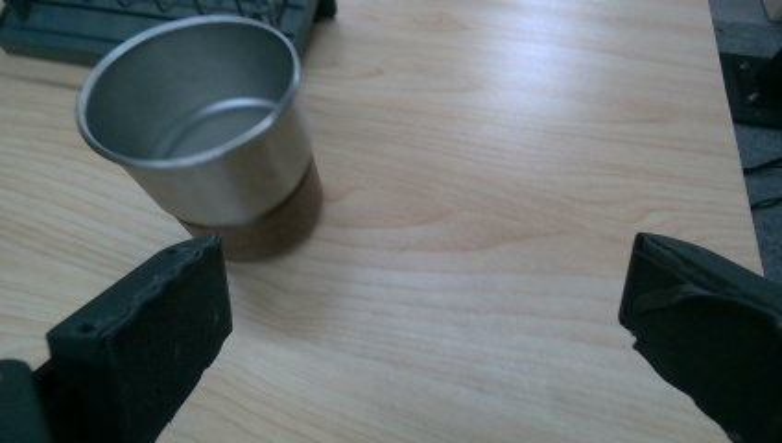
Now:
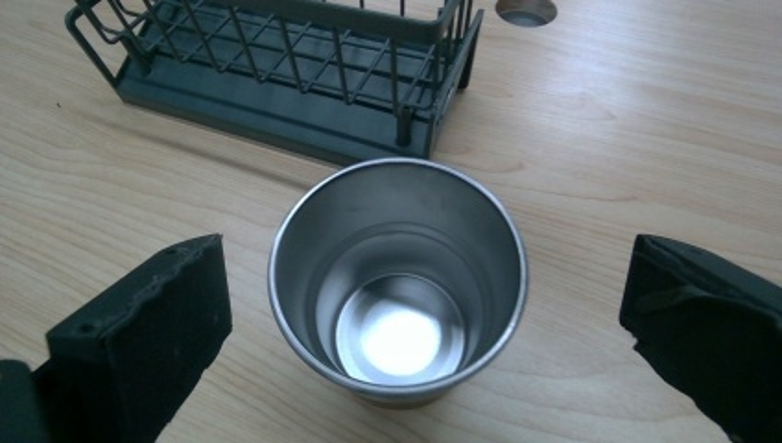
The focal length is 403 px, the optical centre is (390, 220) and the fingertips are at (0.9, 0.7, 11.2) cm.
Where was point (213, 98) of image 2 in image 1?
[92, 37]
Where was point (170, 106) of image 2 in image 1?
[52, 48]
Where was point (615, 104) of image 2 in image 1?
[469, 18]
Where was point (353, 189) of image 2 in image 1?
[176, 53]
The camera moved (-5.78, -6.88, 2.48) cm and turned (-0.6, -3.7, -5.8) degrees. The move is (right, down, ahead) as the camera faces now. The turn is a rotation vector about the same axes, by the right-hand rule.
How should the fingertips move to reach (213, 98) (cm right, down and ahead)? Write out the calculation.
In image 1: (92, 37)
Lens distortion: small
Corrected for the turn = (92, 37) rotated by (0.6, 3.7, 5.8) degrees = (148, 13)
Shift in y = 13 - 98 = -85 px
Pixels from centre = 13 - 220 = -207 px
Depth = (focal length × move down - pixels from centre × move ahead) / shift = (403 × (-6.88) - (-207) × 2.48) / (-85) = (-2772.64 - (-513.36)) / (-85) = -2259.28 / (-85) = 26.6 cm
Right of the camera = (x - centre x) × depth / focal length = (213 - 390) × 26.6 / 403 = -11.7 cm
Down from the camera = (y - centre y) × depth / focal length = (98 - 220) × 26.6 / 403 = -8.1 cm
Offset = (right, down, depth) - fingertips = (-11.7, -8.1, 26.6) - (0.9, 0.7, 11.2) = (-12.6, -8.8, 15.4) cm
Is that point where the fingertips would close? no
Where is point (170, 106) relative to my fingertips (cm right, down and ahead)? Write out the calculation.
In image 1: (52, 48)
Lens distortion: small
Corrected for the turn = (52, 48) rotated by (0.6, 3.7, 5.8) degrees = (111, 21)
Shift in y = 21 - 106 = -85 px
Pixels from centre = 21 - 220 = -199 px
Depth = (focal length × move down - pixels from centre × move ahead) / shift = (403 × (-6.88) - (-199) × 2.48) / (-85) = (-2772.64 - (-493.52)) / (-85) = -2279.12 / (-85) = 26.8 cm
Right of the camera ≈ -14.8 cm
Down from the camera ≈ -7.7 cm
Offset = (right, down, depth) - fingertips = (-14.8, -7.7, 26.8) - (0.9, 0.7, 11.2) = (-15.7, -8.4, 15.6) cm
Is that point where the fingertips would close? no
